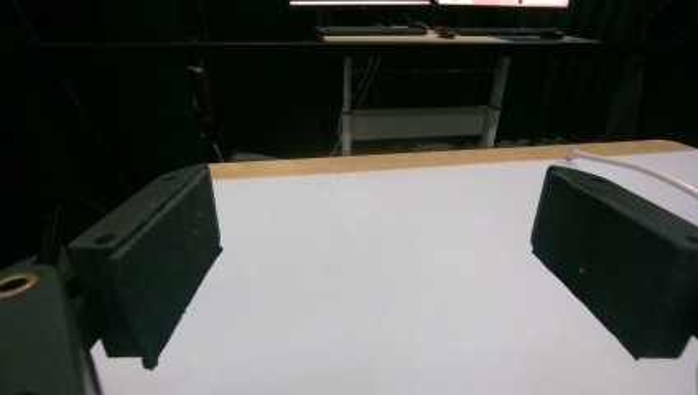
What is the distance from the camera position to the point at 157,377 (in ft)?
0.643

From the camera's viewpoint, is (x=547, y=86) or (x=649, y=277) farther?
(x=547, y=86)

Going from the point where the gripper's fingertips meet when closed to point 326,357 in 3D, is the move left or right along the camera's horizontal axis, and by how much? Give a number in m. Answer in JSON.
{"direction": "left", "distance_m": 0.023}

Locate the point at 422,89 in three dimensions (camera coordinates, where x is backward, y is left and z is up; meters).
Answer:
(-2.165, -0.442, 0.656)

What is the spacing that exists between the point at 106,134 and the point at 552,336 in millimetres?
1491

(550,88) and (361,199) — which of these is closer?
(361,199)

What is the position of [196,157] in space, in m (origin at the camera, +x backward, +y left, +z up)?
(-1.538, 0.658, 0.175)

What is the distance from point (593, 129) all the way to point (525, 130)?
1.693 ft

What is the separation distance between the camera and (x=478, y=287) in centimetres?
26.3

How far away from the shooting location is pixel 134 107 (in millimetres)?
1346

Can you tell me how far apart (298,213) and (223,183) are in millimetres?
119

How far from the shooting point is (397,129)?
1.952 metres

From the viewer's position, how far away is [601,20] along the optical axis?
2231mm

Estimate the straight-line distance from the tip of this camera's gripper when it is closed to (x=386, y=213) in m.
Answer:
0.248

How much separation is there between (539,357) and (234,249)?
235 mm

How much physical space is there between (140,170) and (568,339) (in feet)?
5.230

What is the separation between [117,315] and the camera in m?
0.065

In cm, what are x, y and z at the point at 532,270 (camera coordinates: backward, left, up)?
(-28.0, -14.4, -5.7)

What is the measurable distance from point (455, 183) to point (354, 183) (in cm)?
11.8

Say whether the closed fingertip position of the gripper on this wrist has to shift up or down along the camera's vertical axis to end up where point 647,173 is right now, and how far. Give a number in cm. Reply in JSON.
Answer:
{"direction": "up", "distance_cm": 3.1}

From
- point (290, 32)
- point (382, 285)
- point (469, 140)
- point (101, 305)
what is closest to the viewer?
point (101, 305)

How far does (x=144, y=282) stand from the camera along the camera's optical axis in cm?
6.8

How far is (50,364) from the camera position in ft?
0.143

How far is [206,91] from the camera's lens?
192.9 cm

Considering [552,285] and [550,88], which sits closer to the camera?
[552,285]

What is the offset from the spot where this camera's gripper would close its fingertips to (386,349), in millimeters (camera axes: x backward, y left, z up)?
(-103, -12, -89)

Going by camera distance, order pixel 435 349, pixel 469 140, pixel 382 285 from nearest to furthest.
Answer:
pixel 435 349 < pixel 382 285 < pixel 469 140
